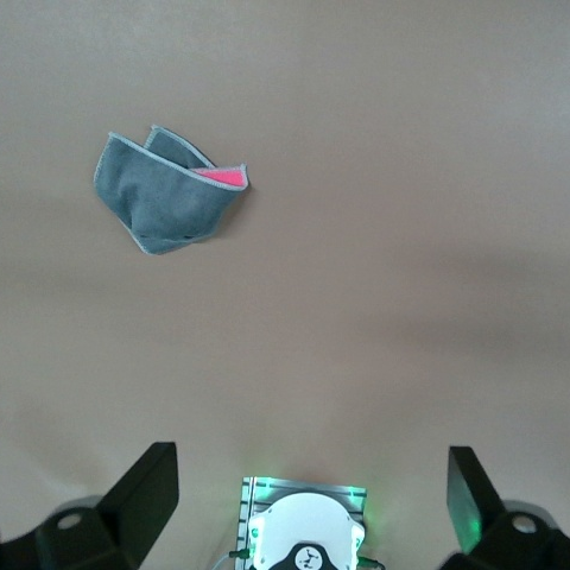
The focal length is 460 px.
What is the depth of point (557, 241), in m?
0.597
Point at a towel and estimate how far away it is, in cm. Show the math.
Pixel: (169, 195)
Endpoints: (98, 164), (219, 219)
Apparent span = sqrt((219 - 98)^2 + (219 - 164)^2) = 133 px
True span ≈ 16.0 cm
Distance = focal length * true span / apparent span = 460 * 16.0 / 133 = 55.3 cm
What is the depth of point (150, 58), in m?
0.510
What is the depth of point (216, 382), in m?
0.654
